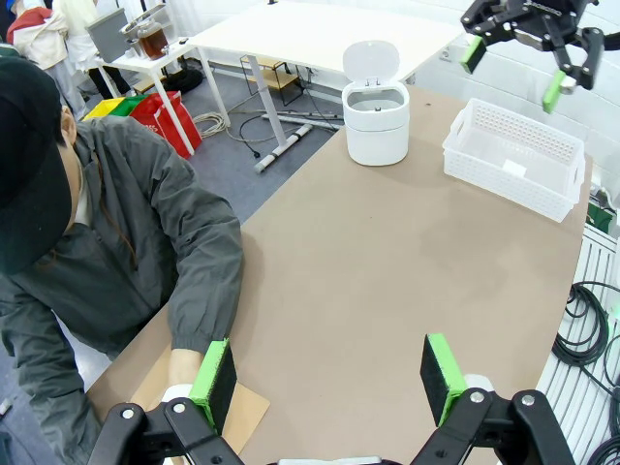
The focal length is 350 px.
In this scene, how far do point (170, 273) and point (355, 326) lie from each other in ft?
1.255

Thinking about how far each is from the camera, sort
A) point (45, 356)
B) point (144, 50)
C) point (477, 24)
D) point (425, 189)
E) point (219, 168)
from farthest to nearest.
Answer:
point (219, 168) > point (144, 50) > point (425, 189) > point (45, 356) > point (477, 24)

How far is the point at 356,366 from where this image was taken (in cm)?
48.4

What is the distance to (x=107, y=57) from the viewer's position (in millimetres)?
2027

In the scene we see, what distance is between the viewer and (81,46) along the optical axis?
227.5cm

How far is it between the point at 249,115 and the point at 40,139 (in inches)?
97.10

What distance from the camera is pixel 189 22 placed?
2.773m

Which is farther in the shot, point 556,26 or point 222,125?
point 222,125

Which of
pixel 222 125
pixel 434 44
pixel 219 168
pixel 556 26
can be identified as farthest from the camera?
pixel 222 125

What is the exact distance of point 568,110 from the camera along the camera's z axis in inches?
51.01

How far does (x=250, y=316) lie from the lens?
56.1 centimetres

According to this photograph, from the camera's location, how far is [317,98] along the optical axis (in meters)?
2.579

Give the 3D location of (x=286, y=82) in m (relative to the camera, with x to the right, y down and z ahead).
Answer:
(-0.178, -1.202, 2.544)

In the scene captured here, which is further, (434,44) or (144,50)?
(144,50)

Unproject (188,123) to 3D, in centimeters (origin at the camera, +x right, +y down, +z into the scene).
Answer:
(-85.4, -80.6, 229.5)

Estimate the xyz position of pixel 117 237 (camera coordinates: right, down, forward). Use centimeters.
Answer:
(-33.8, 0.0, 55.7)

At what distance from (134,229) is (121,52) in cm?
230.5

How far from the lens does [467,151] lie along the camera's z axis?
698mm

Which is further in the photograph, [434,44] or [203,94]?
[203,94]

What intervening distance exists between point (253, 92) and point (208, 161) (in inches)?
33.91

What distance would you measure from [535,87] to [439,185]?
128.3 centimetres

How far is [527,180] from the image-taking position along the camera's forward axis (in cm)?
54.4

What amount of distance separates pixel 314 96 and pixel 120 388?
2.522 meters
